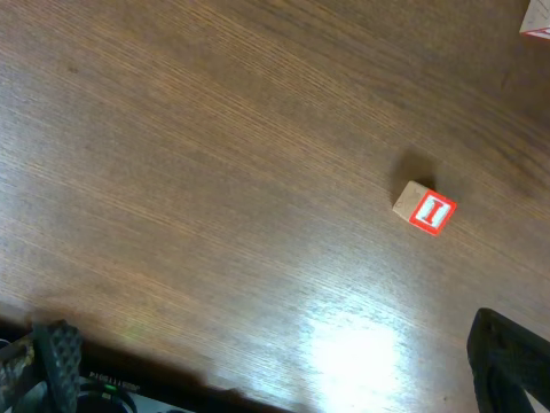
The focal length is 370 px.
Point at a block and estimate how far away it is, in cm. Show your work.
Position in the image: (424, 207)
Edges: (401, 195), (447, 221)
Span in pixels = sqrt((447 - 401)^2 + (221 - 195)^2) = 53 px
Physical span: about 4.1 cm
Distance = focal length * physical span / span in pixels = 370 * 4.1 / 53 = 28.6 cm
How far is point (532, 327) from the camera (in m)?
0.380
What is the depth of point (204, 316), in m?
0.339
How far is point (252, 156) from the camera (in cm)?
29.7
